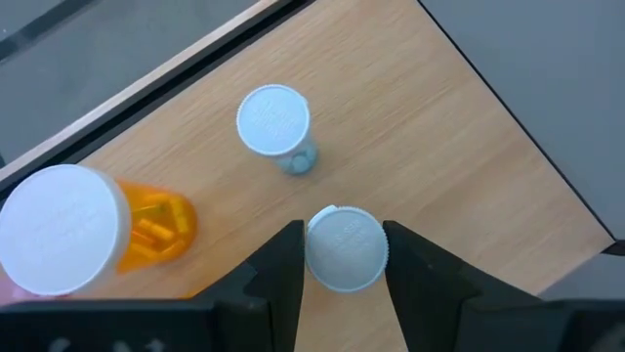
The camera is separated from the white-capped bottle by 10cm.
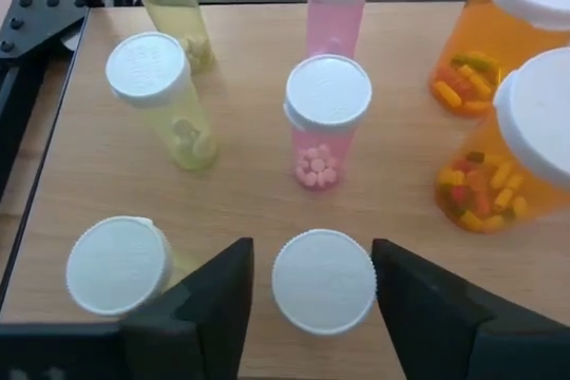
The camera is separated from the white-capped bottle by 9cm.
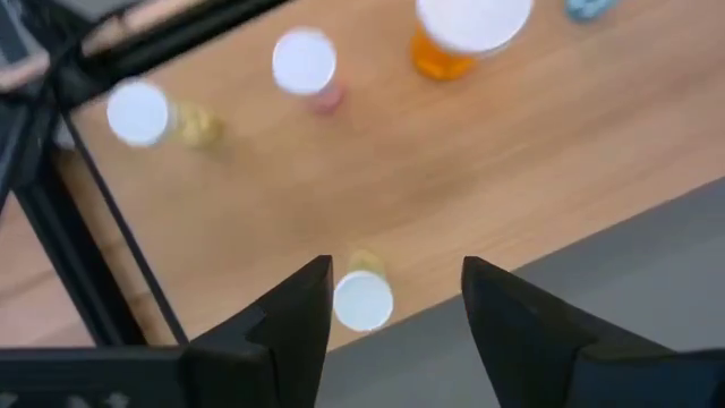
The camera is separated from the yellow bottle by 16cm.
